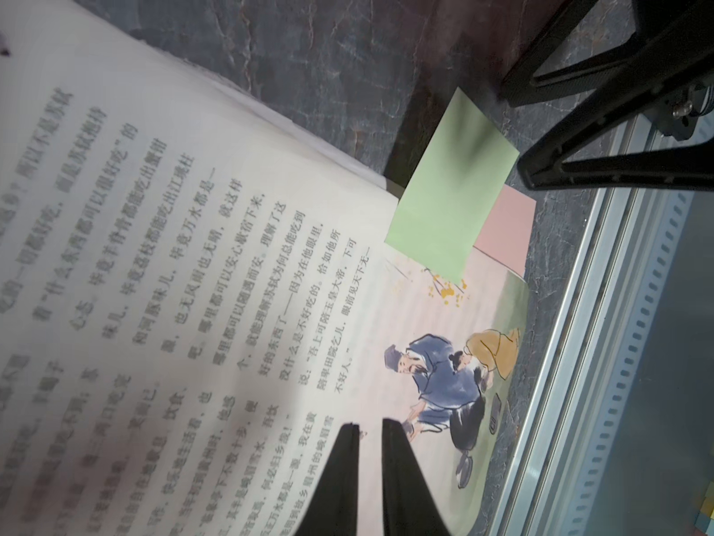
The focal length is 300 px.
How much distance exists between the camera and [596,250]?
0.222 meters

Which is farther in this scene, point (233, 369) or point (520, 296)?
point (520, 296)

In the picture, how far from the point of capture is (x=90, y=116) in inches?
3.93

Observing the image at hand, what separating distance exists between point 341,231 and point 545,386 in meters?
0.204

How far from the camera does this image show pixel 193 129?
111 mm

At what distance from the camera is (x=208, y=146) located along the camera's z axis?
113 mm

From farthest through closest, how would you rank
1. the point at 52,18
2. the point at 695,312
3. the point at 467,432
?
the point at 695,312 → the point at 467,432 → the point at 52,18

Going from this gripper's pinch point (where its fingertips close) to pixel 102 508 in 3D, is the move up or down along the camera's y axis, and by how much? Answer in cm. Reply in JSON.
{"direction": "down", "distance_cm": 2.8}

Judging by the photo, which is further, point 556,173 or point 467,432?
point 467,432

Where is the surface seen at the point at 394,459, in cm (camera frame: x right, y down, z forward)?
(1.0, 4.5, 7.6)

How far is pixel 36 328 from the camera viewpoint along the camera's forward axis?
9.7 cm

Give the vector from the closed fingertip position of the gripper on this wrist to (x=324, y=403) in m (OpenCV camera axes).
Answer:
(-0.019, 0.007, 0.041)

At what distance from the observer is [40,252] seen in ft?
0.316

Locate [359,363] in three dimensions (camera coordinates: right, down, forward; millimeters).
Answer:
(2, 42, 142)

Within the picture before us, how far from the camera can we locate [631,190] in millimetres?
226

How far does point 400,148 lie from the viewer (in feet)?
0.500

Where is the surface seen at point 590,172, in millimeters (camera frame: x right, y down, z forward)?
(98, -37, 120)

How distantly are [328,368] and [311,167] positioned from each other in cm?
8.2

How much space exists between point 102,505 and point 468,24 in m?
0.251

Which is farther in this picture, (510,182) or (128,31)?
(510,182)

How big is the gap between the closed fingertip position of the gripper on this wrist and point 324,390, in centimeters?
4.4

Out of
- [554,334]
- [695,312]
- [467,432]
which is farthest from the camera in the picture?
[695,312]

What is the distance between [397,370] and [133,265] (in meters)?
0.117

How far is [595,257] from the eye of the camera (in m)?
0.223

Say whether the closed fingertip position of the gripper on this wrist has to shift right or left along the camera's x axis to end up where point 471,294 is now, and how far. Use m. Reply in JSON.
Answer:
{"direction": "right", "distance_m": 0.061}

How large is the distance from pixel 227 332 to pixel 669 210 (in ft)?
1.155

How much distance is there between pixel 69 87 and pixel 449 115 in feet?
0.485
